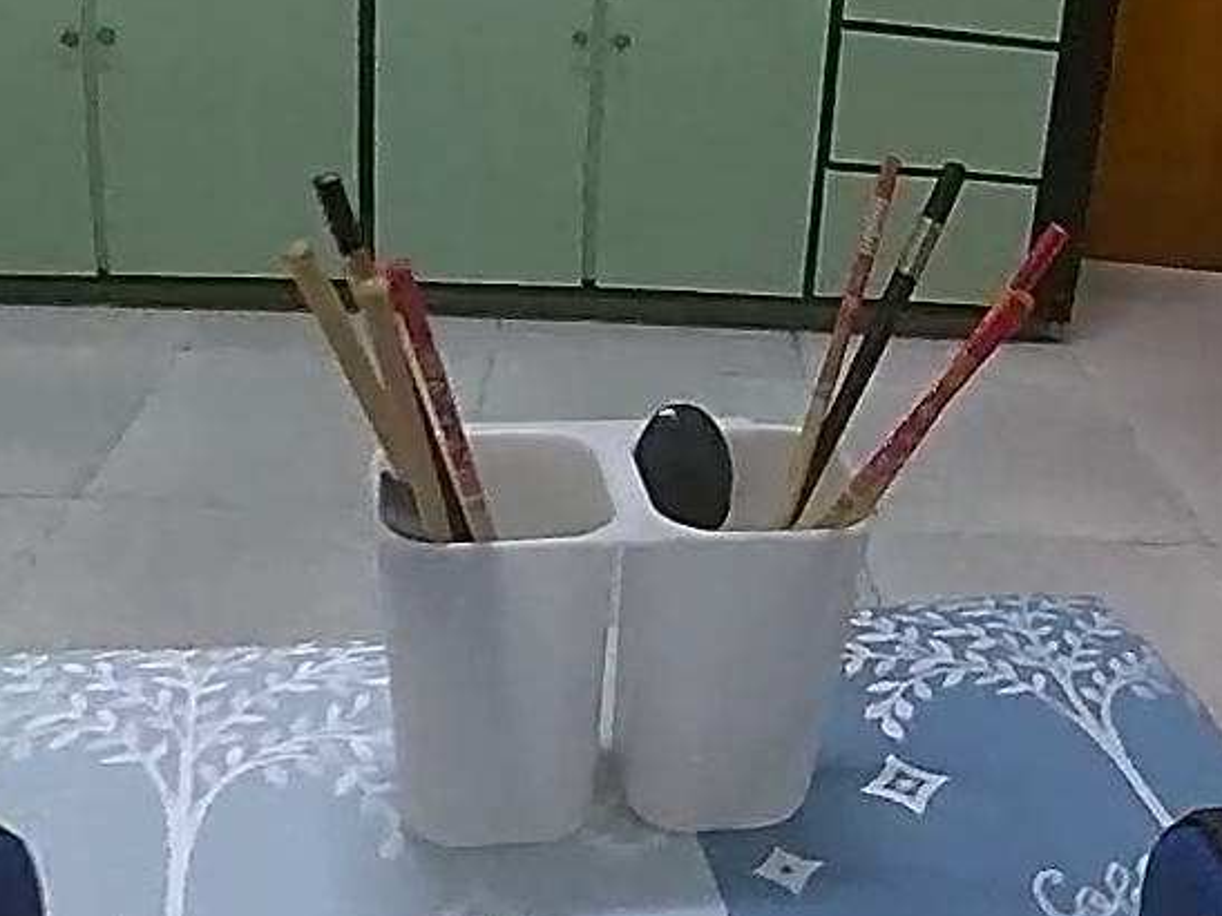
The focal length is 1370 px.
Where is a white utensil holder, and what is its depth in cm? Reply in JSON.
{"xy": [497, 631], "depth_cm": 39.2}
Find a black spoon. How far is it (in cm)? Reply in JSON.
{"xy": [682, 450], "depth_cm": 43.7}
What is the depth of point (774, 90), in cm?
209.1
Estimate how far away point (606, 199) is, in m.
2.176
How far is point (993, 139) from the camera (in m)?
2.113
